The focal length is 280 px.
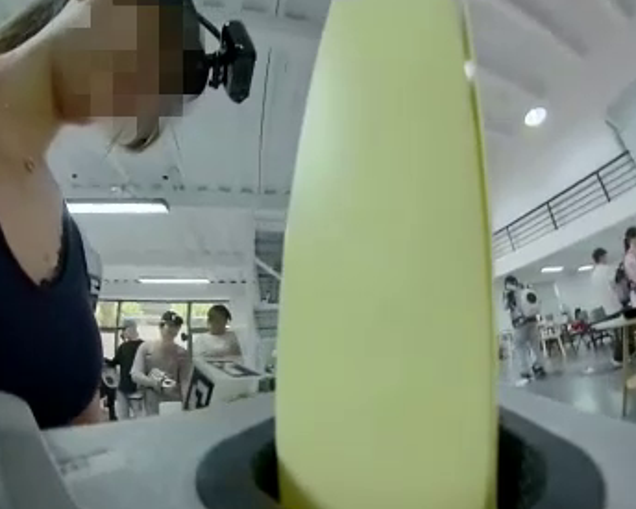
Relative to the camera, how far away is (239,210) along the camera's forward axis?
10.252 feet

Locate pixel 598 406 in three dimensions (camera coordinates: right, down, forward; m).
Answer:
(2.265, 1.404, 1.454)

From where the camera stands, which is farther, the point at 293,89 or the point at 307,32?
the point at 293,89

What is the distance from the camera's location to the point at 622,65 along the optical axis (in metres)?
2.824

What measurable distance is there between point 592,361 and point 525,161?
17.814ft

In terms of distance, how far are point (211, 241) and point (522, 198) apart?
7.157 m

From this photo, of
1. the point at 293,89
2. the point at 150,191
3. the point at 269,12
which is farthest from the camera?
the point at 150,191

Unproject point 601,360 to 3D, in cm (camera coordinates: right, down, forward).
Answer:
(397.1, 168.2, 259.0)

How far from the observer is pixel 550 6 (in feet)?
9.768

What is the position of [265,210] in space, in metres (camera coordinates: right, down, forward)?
(-0.590, -0.483, 3.176)

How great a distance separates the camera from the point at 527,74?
4.488 meters

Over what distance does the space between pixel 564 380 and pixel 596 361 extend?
86.4 centimetres

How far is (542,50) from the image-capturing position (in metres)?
3.847

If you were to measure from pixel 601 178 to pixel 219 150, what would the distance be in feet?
22.758

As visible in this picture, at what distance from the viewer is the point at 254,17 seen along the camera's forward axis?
1306 mm

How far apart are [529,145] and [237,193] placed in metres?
7.168

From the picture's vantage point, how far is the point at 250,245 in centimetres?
153.9

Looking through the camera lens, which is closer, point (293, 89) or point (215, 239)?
point (293, 89)

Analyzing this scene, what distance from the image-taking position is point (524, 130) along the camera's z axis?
5.759 meters

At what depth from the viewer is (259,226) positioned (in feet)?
5.233

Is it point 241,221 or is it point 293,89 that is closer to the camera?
point 293,89

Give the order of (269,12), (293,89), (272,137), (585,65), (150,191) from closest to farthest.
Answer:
1. (269,12)
2. (293,89)
3. (272,137)
4. (150,191)
5. (585,65)

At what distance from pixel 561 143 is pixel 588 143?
74.2 centimetres
